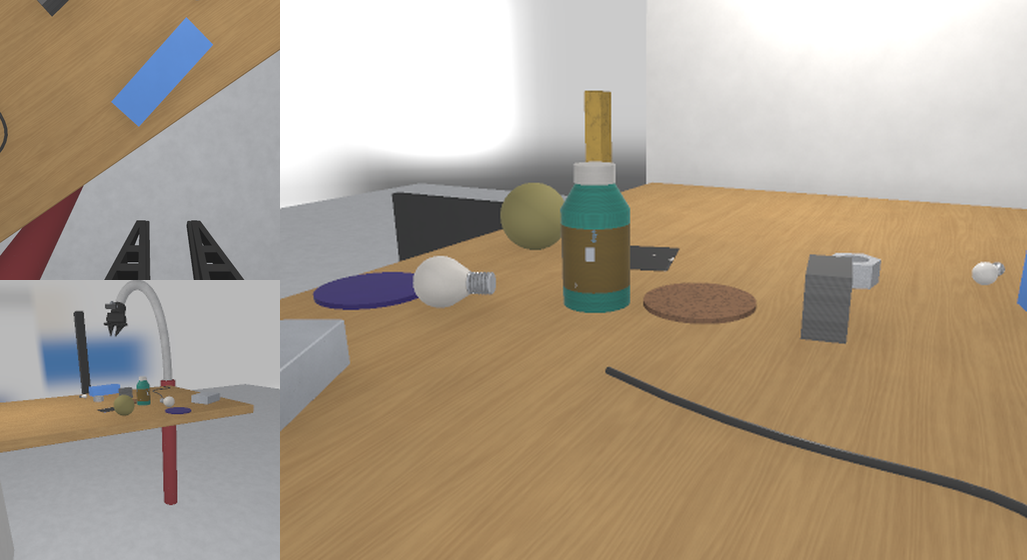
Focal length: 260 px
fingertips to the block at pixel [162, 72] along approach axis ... 24.5 cm.
